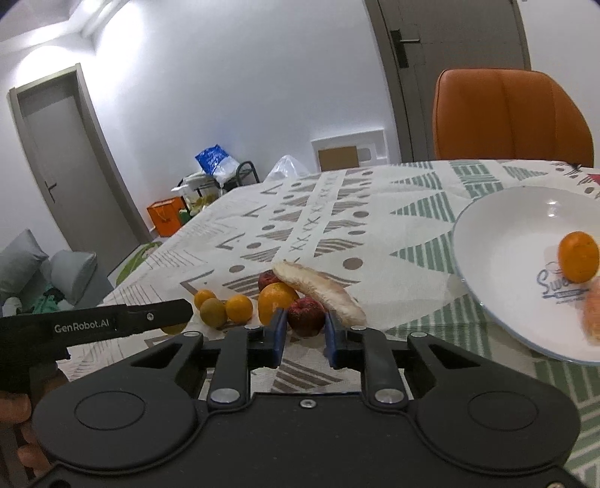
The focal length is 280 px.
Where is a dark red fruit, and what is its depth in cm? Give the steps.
Pixel: (306, 317)
Edge pixels: (306, 297), (306, 338)
Span in pixels = 338 - 297 = 41 px
Real span: about 2.0 cm
Depth = focal length * real span / span in pixels = 280 * 2.0 / 41 = 13.7 cm
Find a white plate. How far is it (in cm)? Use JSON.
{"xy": [503, 240], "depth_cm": 21.0}
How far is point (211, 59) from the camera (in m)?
1.495
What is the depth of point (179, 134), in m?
1.927
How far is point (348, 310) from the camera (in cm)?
18.2
